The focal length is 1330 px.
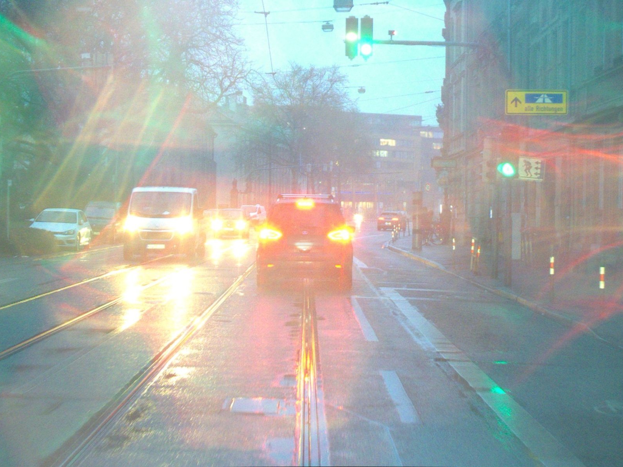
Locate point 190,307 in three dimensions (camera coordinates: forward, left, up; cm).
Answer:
(2016, 182, -111)

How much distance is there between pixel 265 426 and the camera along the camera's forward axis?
943 centimetres

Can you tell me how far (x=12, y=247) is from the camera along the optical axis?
127 feet

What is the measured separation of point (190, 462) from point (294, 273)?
16.5m

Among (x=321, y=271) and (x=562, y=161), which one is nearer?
(x=321, y=271)

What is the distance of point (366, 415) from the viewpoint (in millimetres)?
10050

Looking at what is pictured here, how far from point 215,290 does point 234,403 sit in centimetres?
1381

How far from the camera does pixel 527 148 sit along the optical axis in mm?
34238

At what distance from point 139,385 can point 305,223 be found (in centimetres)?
1339

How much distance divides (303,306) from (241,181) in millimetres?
2545

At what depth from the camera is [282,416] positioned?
33.0 ft

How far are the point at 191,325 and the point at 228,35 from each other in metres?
39.6

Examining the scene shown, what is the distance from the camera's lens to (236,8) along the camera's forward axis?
161 feet

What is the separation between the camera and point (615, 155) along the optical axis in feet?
92.5

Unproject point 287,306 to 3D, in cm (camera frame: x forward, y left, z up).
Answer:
(2076, 37, -113)

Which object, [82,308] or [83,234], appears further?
[83,234]

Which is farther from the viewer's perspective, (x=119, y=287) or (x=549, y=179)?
(x=549, y=179)

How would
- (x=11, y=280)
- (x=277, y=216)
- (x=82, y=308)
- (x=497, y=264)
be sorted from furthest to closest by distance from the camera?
(x=497, y=264) → (x=11, y=280) → (x=277, y=216) → (x=82, y=308)

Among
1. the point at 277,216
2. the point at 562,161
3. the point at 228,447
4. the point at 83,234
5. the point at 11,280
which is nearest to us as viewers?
the point at 228,447

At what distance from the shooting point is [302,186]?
80.6ft

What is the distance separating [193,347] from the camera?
1450cm

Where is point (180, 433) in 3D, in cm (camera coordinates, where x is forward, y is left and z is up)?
(911, 90, -135)

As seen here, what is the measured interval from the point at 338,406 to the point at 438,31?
1937cm
